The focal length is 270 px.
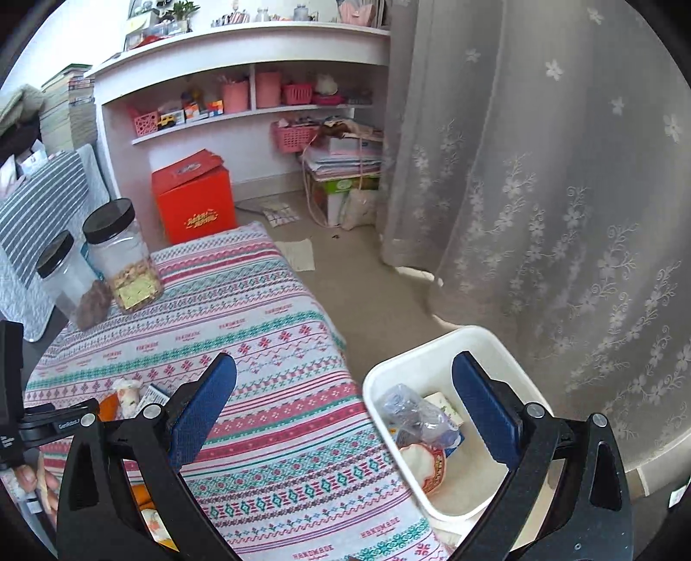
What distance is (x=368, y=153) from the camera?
0.85m

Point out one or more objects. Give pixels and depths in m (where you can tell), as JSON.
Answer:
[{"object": "white trash bin", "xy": [506, 357], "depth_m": 0.328}, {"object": "lace curtain", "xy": [540, 173]}, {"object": "red box", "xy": [194, 199], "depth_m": 0.722}, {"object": "crushed plastic bottle", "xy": [415, 414], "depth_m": 0.360}]

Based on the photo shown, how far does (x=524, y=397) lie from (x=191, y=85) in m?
1.32

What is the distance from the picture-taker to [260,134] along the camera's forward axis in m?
1.01

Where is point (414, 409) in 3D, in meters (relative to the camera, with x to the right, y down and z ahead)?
(0.103, 0.192, 0.360)

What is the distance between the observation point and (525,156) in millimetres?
353

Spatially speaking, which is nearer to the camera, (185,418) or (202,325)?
(185,418)

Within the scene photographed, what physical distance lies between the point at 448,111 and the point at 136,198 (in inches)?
39.68

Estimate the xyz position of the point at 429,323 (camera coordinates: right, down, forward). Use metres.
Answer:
(0.232, 0.115, 0.712)

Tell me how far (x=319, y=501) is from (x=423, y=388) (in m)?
0.29

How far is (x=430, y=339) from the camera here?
673 mm

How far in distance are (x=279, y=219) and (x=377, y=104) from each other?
625 millimetres

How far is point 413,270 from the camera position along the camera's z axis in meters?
0.86

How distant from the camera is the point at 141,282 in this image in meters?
0.35

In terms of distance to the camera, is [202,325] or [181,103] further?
[181,103]

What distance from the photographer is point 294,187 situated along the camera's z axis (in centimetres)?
123.6

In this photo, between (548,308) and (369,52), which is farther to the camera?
(369,52)

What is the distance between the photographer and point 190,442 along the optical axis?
63 millimetres
